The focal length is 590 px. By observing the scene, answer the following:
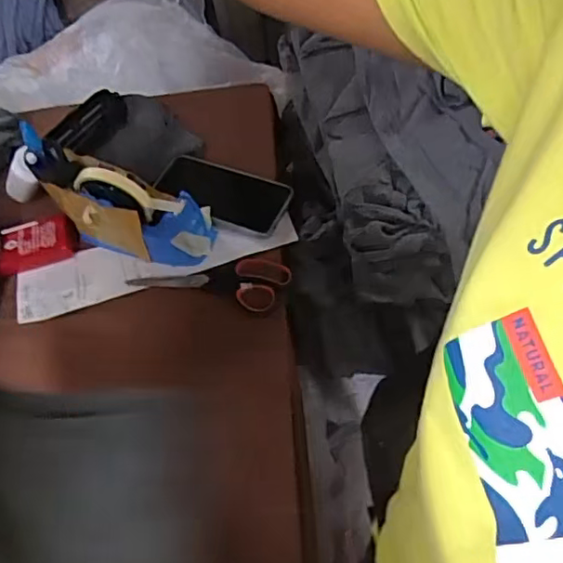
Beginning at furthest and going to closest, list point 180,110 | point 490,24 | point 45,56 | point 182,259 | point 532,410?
1. point 45,56
2. point 180,110
3. point 182,259
4. point 490,24
5. point 532,410

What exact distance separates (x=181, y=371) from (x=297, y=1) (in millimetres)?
417

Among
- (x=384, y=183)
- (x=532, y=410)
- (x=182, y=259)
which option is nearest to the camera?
(x=532, y=410)

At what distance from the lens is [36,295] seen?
0.66 meters

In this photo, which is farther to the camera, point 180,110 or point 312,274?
point 180,110

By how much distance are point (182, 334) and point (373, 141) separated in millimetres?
306

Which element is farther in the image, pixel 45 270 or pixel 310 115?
pixel 310 115

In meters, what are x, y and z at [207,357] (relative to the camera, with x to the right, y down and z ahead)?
(-0.078, 0.080, 0.617)

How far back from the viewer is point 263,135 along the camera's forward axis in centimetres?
77.2

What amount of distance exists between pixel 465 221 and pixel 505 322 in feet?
1.22

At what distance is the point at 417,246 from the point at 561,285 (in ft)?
1.23

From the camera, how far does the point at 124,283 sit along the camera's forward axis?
0.66 metres

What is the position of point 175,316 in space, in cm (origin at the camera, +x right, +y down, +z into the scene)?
(-11.6, 3.8, 63.7)

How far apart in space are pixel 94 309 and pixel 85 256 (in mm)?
77

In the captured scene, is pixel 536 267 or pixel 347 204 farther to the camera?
pixel 347 204

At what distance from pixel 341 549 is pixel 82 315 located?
1.352ft

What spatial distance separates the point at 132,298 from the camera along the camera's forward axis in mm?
651

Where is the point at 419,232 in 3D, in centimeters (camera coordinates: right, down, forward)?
(13.5, -4.8, 57.4)

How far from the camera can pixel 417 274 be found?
59.4 cm

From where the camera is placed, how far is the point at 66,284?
0.67 m

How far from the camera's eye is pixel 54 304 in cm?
65.6

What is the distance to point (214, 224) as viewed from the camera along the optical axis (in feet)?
2.27

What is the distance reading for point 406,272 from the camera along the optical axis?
0.60 metres
